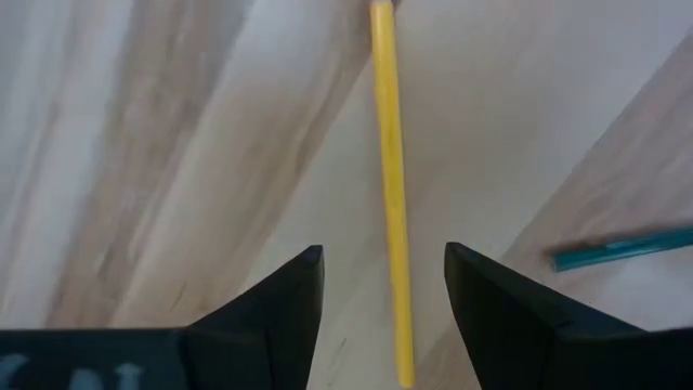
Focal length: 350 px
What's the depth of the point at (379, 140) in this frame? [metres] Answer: I'd say 0.136 m.
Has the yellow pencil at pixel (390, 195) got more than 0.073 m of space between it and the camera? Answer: Yep
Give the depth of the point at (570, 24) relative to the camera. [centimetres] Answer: Roughly 12.1 cm.
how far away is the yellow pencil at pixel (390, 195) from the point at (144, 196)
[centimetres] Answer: Around 10.3 cm.
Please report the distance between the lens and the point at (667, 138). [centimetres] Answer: The depth is 13.3 cm.
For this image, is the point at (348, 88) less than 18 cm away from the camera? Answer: Yep
